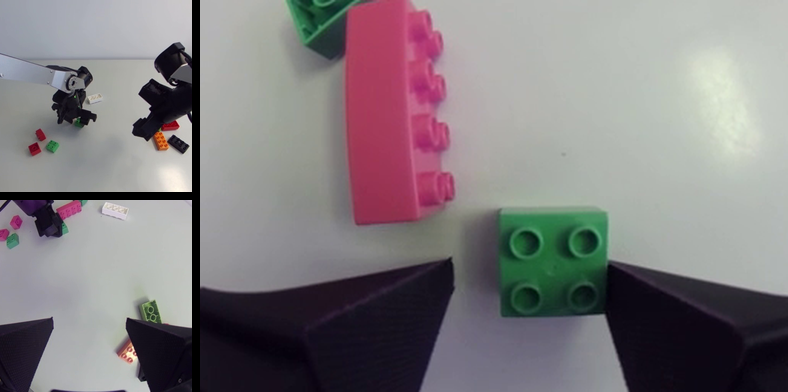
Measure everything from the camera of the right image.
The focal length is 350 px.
gripper aperture needed for the small green four-stud brick at pixel (554, 259) in centimeters?
3.4

Please identify which of the small green four-stud brick at pixel (554, 259) and the long pink brick at pixel (389, 113) is nearest the camera.
long pink brick

